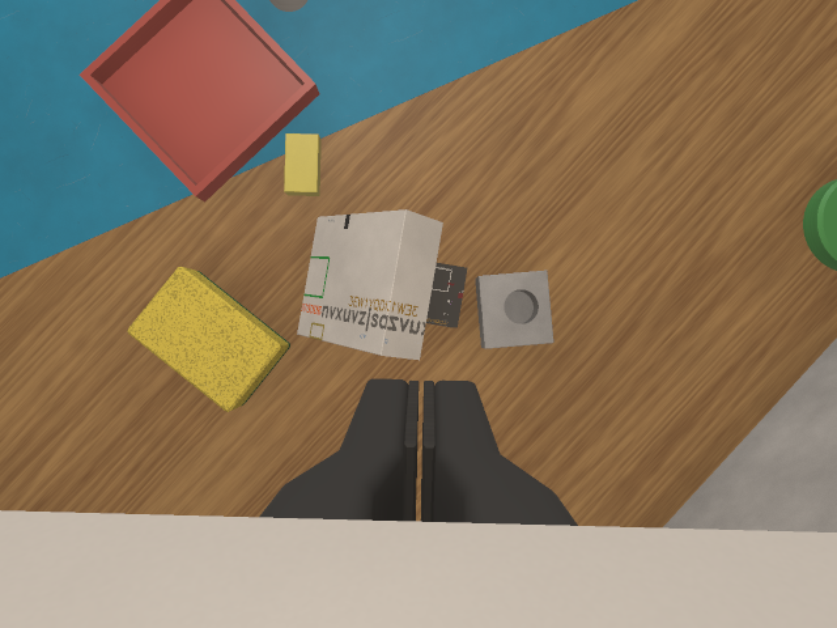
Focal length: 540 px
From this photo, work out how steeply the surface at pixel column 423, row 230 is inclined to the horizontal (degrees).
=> 41
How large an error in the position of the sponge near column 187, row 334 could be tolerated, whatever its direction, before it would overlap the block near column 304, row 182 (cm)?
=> 10.5
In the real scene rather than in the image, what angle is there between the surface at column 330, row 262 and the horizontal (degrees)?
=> 49
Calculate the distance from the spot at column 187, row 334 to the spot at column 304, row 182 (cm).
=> 16.6
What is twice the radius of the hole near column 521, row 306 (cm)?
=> 3.0
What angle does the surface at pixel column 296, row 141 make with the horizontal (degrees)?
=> 0
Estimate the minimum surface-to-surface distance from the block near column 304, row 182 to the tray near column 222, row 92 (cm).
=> 1.1
